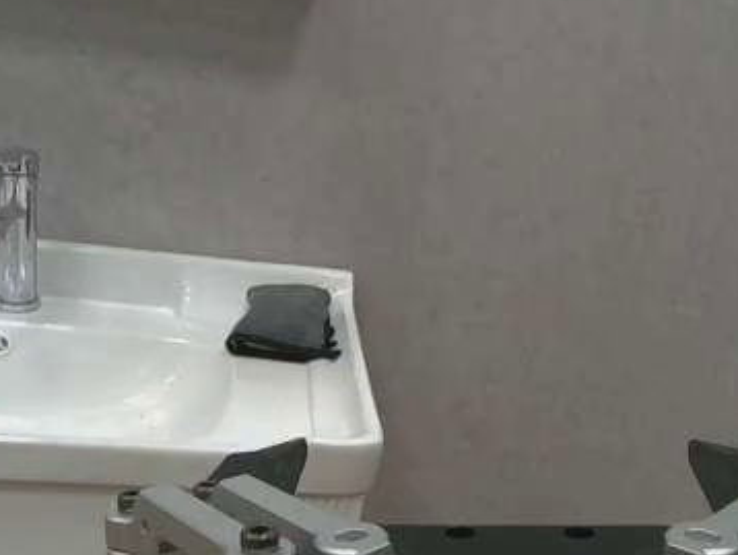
Question: What depth would a depth sensor at the camera report for pixel (180, 252)? Report lengths in metres. Roughly is fine. Use a full sentence.
Answer: From the viewpoint of this photo, pixel (180, 252) is 1.06 m away.

Question: what depth is pixel (644, 91) at
Report lengths in metres. Roughly is fine. Tell me briefly.
Answer: From the lens, pixel (644, 91) is about 1.05 m away.

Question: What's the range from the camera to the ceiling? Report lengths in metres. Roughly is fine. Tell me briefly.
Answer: I don't see the ceiling anywhere in the frame.

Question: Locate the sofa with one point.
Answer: This photo doesn't show any sofa.

